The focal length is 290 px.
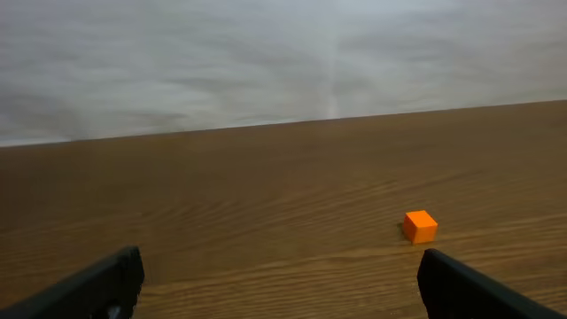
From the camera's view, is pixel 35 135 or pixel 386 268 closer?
pixel 386 268

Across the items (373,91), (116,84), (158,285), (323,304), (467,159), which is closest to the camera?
(323,304)

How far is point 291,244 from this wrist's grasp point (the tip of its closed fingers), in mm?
248

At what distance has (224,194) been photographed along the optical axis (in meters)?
0.423

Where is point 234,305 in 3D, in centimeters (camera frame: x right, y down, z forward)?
(-4.0, 13.6, 26.9)

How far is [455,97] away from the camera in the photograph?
0.712 meters

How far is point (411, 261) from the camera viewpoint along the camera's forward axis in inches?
12.15

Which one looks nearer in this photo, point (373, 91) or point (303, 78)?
point (303, 78)

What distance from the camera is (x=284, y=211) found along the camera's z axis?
388 millimetres

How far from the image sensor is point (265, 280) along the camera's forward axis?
0.292 metres

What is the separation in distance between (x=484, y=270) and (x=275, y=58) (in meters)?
0.487

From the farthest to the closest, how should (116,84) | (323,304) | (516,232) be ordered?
(116,84) → (516,232) → (323,304)

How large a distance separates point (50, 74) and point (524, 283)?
0.762 meters

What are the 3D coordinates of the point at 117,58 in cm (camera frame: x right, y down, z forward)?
(-29.9, -19.0, 53.4)

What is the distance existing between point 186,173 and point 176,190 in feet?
0.163

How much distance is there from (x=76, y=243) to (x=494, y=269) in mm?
469

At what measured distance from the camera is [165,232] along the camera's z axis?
13.96 inches

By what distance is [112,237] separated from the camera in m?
0.346

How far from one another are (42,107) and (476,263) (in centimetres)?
73.9

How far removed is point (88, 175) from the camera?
46.9 centimetres

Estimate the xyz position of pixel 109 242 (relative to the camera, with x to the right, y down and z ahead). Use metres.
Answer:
(-0.200, 0.098, 0.341)

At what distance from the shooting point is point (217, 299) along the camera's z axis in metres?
0.274

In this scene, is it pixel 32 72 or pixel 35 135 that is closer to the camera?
pixel 32 72

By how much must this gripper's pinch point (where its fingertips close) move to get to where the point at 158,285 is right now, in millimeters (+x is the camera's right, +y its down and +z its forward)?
(-120, 91, 191)

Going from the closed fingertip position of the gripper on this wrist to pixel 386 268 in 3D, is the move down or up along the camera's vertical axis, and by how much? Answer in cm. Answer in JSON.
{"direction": "down", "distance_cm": 7.9}

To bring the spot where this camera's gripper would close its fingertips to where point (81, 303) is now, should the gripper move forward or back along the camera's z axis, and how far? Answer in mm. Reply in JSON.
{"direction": "back", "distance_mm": 25}

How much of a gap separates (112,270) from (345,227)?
1.017 ft
